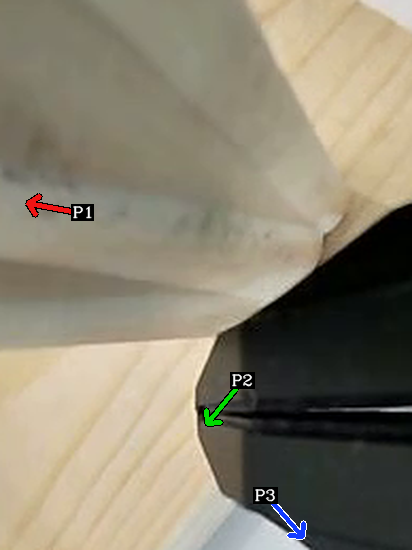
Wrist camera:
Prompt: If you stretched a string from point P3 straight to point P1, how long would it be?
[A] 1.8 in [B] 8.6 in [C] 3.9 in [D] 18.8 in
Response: [A]

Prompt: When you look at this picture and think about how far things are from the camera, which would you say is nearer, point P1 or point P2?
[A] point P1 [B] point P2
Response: [A]

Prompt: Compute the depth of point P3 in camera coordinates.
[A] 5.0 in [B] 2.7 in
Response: [B]

